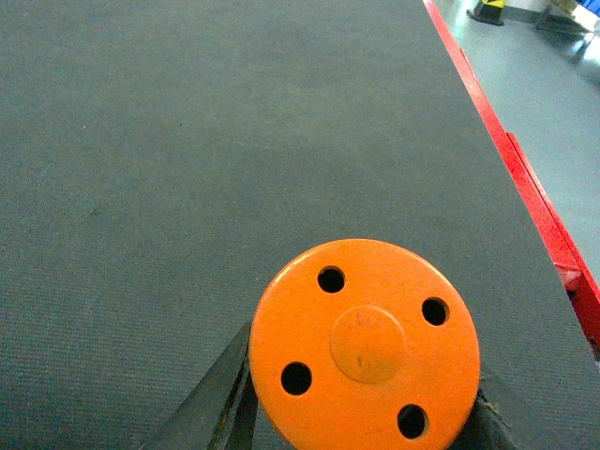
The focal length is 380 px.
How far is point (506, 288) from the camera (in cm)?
30.2
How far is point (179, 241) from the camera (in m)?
0.280
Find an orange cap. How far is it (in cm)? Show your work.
Location: (365, 342)
Opposite edges: (249, 344), (477, 344)
Size in the image = 477 - 249 = 228 px
True size ≈ 4.4 cm
Distance from the camera = focal length * true size / size in the image = 380 * 4.4 / 228 = 7.3 cm
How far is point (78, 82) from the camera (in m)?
0.397
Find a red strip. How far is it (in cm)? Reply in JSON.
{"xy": [534, 207], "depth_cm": 38.9}
